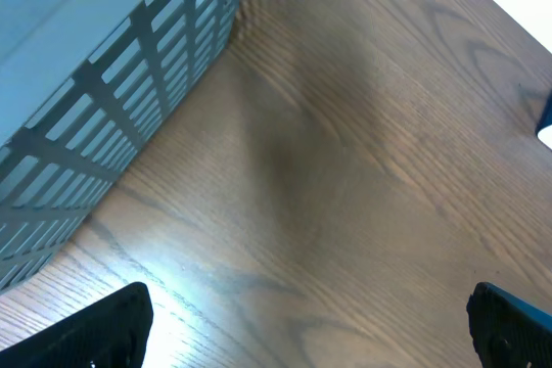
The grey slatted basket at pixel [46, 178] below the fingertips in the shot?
no
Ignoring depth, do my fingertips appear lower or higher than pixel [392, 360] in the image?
higher
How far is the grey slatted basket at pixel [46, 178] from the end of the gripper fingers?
17.4 centimeters
